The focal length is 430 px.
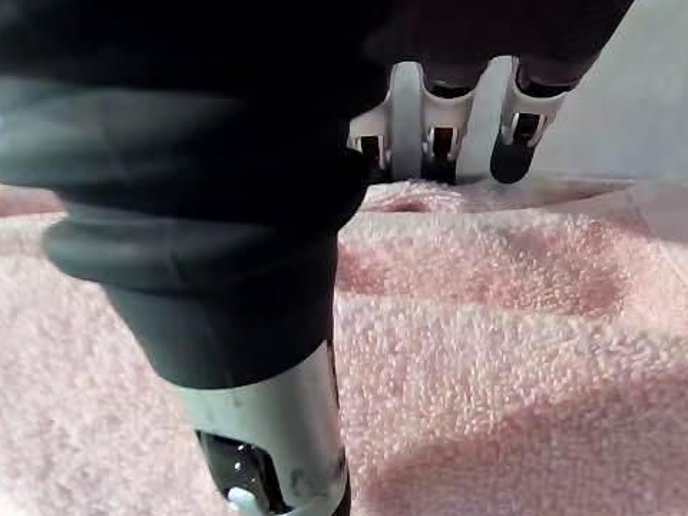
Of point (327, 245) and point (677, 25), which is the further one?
point (677, 25)

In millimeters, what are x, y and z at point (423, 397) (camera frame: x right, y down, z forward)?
(21, 37, 113)

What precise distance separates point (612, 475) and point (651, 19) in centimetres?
12.2

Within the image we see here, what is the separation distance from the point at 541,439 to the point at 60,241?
0.109 meters

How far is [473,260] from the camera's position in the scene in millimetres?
134

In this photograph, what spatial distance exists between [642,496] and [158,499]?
0.393 feet

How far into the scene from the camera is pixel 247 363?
0.204 ft

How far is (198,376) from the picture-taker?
0.209 feet

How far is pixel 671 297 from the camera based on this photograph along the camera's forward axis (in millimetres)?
126

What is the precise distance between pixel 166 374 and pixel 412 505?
0.242 ft

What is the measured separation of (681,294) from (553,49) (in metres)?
0.099

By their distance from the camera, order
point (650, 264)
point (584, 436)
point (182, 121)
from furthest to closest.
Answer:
point (650, 264) > point (584, 436) > point (182, 121)

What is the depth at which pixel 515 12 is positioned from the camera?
0.063 meters

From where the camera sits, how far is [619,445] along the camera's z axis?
102 millimetres

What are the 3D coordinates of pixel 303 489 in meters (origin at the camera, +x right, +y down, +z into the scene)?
(-0.007, 0.040, 0.073)

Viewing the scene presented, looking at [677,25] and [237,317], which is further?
[677,25]

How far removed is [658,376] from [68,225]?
135 mm

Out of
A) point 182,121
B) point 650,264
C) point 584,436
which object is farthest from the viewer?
point 650,264

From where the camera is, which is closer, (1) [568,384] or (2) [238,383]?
(2) [238,383]

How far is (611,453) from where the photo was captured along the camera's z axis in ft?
0.333

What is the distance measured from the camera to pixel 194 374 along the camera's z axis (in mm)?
64

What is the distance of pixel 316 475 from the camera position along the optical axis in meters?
0.074

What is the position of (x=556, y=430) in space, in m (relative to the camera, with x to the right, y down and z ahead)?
(0.054, 0.044, 0.105)
